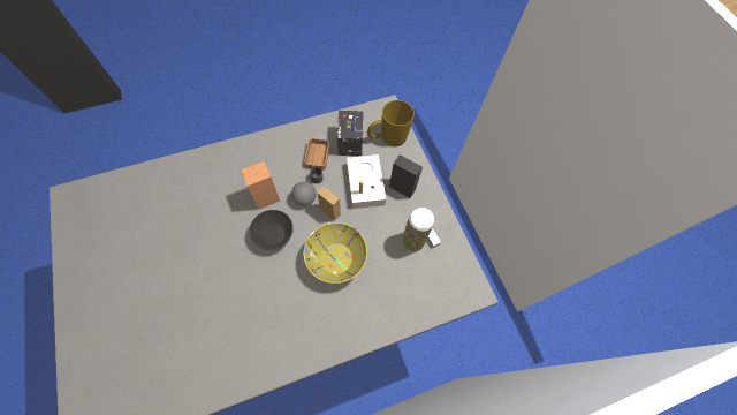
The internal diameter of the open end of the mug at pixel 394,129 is 7.3 centimetres.
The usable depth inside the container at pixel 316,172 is 2.8 centimetres.
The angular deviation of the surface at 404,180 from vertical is 0°.
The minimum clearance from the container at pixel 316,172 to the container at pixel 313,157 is 0.9 centimetres.
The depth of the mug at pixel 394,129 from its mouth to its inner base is 9.3 centimetres.
